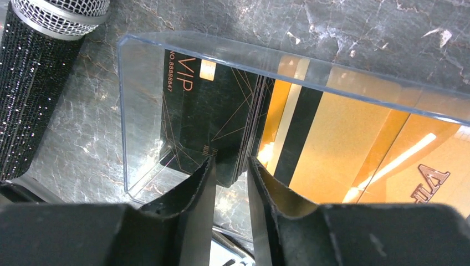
Q1. Which is horizontally closer to the image's left edge, the black card at x=205, y=111 or the gold cards at x=343, y=138?
A1. the black card

Q2. Using pixel coordinates with the origin at the top-left corner, does the black card at x=205, y=111 have a larger x value than the gold cards at x=343, y=138?
A2. no

